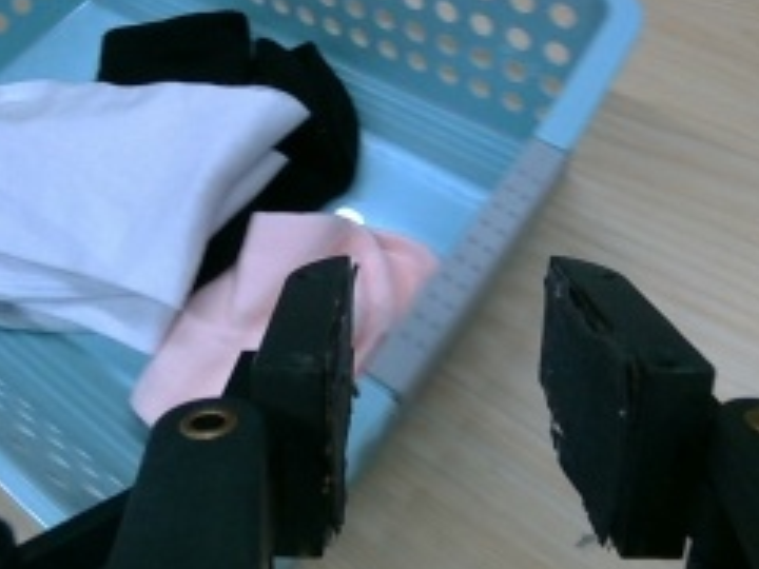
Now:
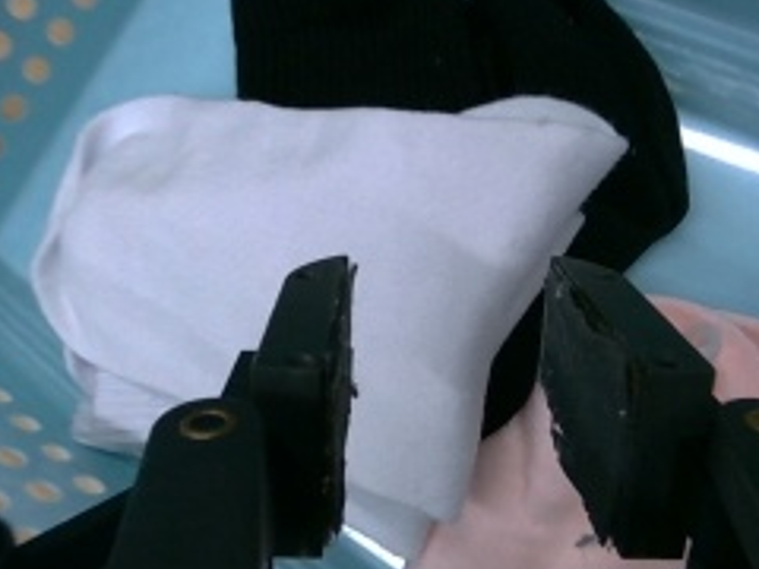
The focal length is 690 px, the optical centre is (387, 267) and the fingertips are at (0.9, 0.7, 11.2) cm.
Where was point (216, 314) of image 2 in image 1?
[50, 196]
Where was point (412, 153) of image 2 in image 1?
[187, 103]
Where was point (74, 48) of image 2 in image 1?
out of view
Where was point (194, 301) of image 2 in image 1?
[35, 188]
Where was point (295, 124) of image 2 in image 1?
[124, 91]
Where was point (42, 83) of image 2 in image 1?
out of view
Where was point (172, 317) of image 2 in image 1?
[16, 201]
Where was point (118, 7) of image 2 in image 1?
[19, 39]
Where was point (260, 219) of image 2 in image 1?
[90, 137]
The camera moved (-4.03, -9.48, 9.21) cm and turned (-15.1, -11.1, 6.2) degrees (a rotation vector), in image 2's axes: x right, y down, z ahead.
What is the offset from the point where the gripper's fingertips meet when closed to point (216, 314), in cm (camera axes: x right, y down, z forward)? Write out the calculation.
In image 1: (50, 196)
Lens distortion: small
With the camera's turn undone = (50, 196) rotated by (15.1, 11.1, -6.2) degrees = (175, 45)
Disparity in y = 45 − 314 = -269 px
Pixels from centre = 45 − 267 = -222 px
Depth = (focal length × move down − pixels from centre × move ahead) / disparity = (690 × (-9.48) − (-222) × 9.21) / (-269) = (-6541.2 − (-2044.62)) / (-269) = -4496.58 / (-269) = 16.7 cm
Right of the camera = (x − centre x) × depth / focal length = (216 − 387) × 16.7 / 690 = -4.1 cm
Down from the camera = (y − centre y) × depth / focal length = (314 − 267) × 16.7 / 690 = 1.1 cm
Offset = (right, down, depth) − fingertips = (-4.1, 1.1, 16.7) − (0.9, 0.7, 11.2) = (-5.0, 0.4, 5.5) cm
Between the fingers? no
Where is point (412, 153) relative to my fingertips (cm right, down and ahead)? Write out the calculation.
In image 1: (187, 103)
Lens distortion: small
With the camera's turn undone = (187, 103) rotated by (15.1, 11.1, -6.2) degrees = (286, -78)
Disparity in y = -78 − 153 = -231 px
Pixels from centre = -78 − 267 = -345 px
Depth = (focal length × move down − pixels from centre × move ahead) / disparity = (690 × (-9.48) − (-345) × 9.21) / (-231) = (-6541.2 − (-3177.45)) / (-231) = -3363.75 / (-231) = 14.6 cm
Right of the camera = (x − centre x) × depth / focal length = (412 − 387) × 14.6 / 690 = 0.5 cm
Down from the camera = (y − centre y) × depth / focal length = (153 − 267) × 14.6 / 690 = -2.4 cm
Offset = (right, down, depth) − fingertips = (0.5, -2.4, 14.6) − (0.9, 0.7, 11.2) = (-0.4, -3.1, 3.4) cm
Between the fingers? no
